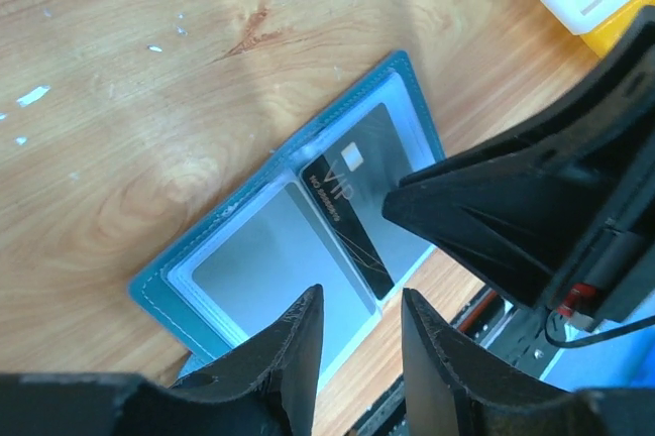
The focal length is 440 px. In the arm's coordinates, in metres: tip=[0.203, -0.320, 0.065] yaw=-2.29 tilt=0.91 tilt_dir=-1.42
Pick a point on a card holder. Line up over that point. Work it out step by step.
Card holder: pixel (297, 232)
Where the gripper would land: (290, 266)
Gap right in the picture ≈ 0.004 m
Gap up in the picture ≈ 0.014 m
Picture right, in the arm's axes = (cos(yaw), sin(yaw)) = (cos(-2.29), sin(-2.29)) = (-0.659, -0.752)
Picture up, in the arm's axes = (-sin(yaw), cos(yaw)) = (0.752, -0.659)
Move = gap right × picture right + gap up × picture up = 0.004 × (-0.659, -0.752) + 0.014 × (0.752, -0.659) = (0.008, -0.012) m
New position = tip + move = (0.203, -0.320) + (0.008, -0.012) = (0.211, -0.332) m
Distance to move = √(0.008² + (-0.012)²) = 0.014 m
Lined up before moving (within 0.02 m)? 0.014 < 0.02, so yes
